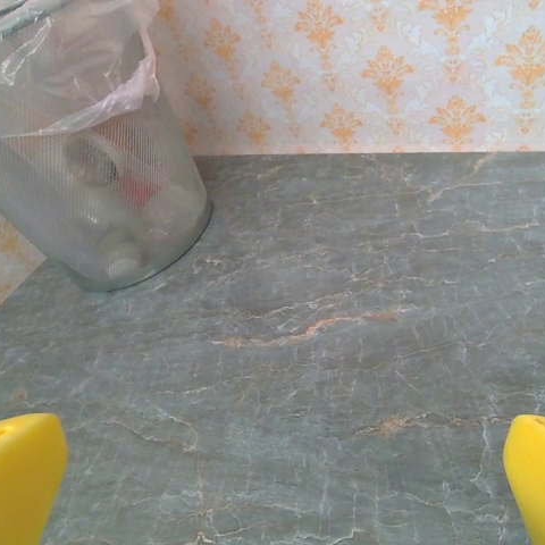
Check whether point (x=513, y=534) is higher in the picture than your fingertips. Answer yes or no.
no
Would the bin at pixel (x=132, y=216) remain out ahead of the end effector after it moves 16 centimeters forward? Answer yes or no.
yes
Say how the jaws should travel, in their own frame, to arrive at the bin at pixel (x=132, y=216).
left 16.2 centimeters, then down 8.4 centimeters, then forward 38.1 centimeters
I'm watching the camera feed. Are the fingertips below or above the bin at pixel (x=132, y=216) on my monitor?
below
